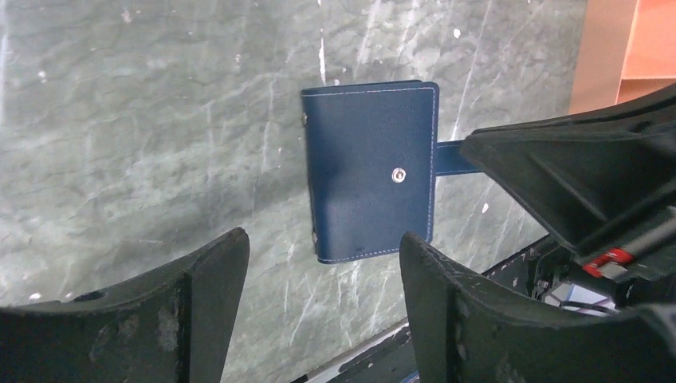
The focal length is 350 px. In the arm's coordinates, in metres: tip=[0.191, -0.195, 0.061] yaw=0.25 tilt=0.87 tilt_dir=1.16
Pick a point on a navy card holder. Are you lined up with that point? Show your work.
Navy card holder: pixel (379, 159)
Where the gripper would land if lowered vertically: (267, 204)
Error right in the image ~ 0.058 m
Error up in the image ~ 0.025 m
Image right, in the arm's axes = (cos(yaw), sin(yaw)) = (cos(0.25), sin(0.25)) = (0.969, 0.247)
Image up, in the arm's axes = (-sin(yaw), cos(yaw)) = (-0.247, 0.969)
Move = error right * image right + error up * image up = 0.058 * (0.969, 0.247) + 0.025 * (-0.247, 0.969) = (0.050, 0.039) m
Target = tip + move = (0.191, -0.195) + (0.050, 0.039) = (0.241, -0.156) m
Distance to move = sqrt(0.050**2 + 0.039**2) = 0.063 m
Lined up (within 0.02 m)? 0.063 >= 0.02, so no
